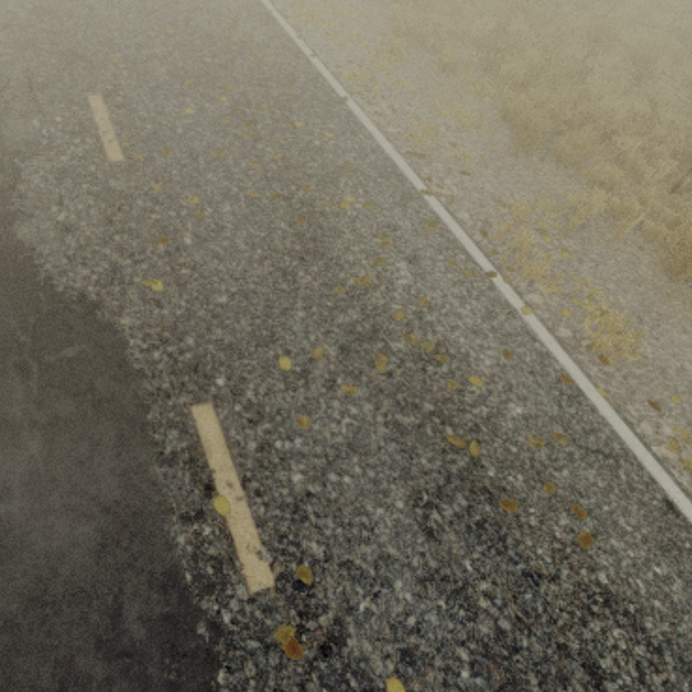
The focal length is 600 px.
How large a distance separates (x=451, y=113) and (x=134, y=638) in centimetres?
858

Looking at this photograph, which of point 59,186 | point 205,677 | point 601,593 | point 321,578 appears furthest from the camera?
point 59,186

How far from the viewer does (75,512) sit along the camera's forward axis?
388cm

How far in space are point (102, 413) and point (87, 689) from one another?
1.90m

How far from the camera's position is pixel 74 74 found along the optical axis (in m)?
7.54

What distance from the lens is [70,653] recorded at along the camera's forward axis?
334 cm

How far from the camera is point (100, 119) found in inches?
275

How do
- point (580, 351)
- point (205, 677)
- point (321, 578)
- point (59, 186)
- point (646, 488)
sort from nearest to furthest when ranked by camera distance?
1. point (205, 677)
2. point (321, 578)
3. point (646, 488)
4. point (59, 186)
5. point (580, 351)

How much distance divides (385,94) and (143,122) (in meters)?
4.14

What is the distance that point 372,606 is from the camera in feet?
13.3

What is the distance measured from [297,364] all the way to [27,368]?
2.25 metres

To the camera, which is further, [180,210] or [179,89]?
[179,89]

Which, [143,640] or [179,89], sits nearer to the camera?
[143,640]

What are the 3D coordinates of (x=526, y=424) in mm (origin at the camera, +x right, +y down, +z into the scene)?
(1502, 684, 5528)

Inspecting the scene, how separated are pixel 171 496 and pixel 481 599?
2.24 m

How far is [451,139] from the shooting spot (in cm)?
912

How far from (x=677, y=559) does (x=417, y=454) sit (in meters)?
2.08

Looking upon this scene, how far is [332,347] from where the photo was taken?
5.48 metres

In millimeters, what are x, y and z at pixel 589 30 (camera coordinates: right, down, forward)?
(4472, -5965, 12289)

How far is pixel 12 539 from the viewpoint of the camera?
365 cm

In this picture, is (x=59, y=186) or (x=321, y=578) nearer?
(x=321, y=578)

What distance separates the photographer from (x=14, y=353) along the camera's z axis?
4.56 meters

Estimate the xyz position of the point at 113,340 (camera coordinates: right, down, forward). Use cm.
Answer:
(-201, -5, 489)
